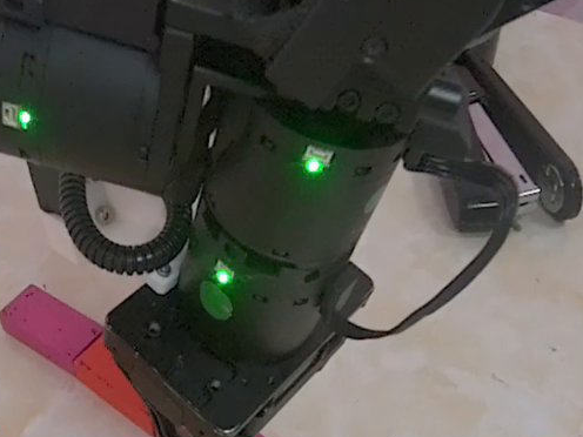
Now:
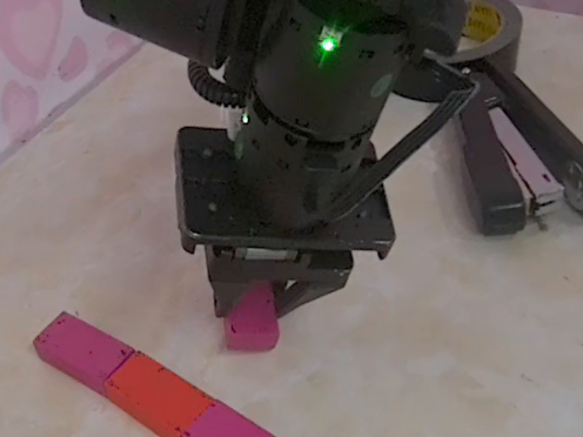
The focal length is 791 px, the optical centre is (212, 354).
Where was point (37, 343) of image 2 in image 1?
[2, 316]
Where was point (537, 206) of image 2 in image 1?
[513, 206]
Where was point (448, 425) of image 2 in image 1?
[420, 423]
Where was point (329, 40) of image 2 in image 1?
moved
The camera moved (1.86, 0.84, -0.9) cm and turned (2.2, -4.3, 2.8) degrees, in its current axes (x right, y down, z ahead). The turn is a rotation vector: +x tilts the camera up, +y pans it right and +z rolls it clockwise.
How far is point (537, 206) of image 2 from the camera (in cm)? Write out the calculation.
In image 1: (513, 206)
Lens distortion: small, but non-square pixels can throw off triangulation
Estimated depth ≈ 46.8 cm
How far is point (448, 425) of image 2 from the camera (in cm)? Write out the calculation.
In image 1: (420, 423)
Lens distortion: small
Without the rotation = (420, 423) rotated by (-2.2, 4.3, -2.8) degrees = (490, 444)
Shift in x = 490 − 448 = 42 px
Pixels from centre = 490 − 212 = 278 px
Depth = (focal length × move right − pixels from centre × move ahead) ÷ shift = (791 × 1.86 − 278 × (-0.9)) ÷ 42 = (1471.26 − (-250.2)) ÷ 42 = 1721.46 ÷ 42 = 41.0 cm
